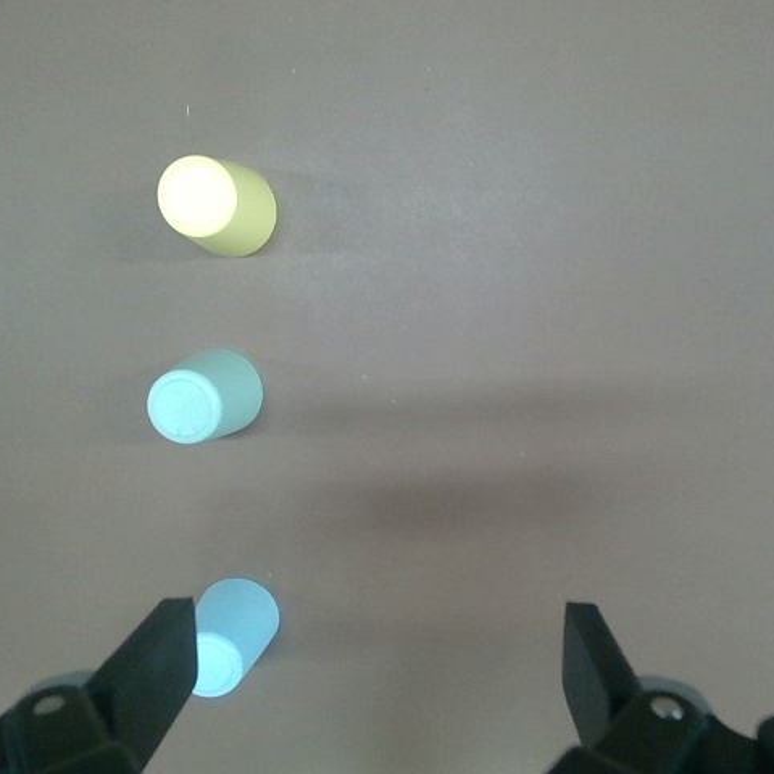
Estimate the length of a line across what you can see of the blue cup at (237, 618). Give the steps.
Real size ≈ 9.8 cm
Edges: (235, 687), (239, 577)
Apparent size = √((239 − 235)² + (687 − 577)²) = 110 px
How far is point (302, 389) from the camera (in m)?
0.54
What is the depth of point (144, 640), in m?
0.13
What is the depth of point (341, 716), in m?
0.59
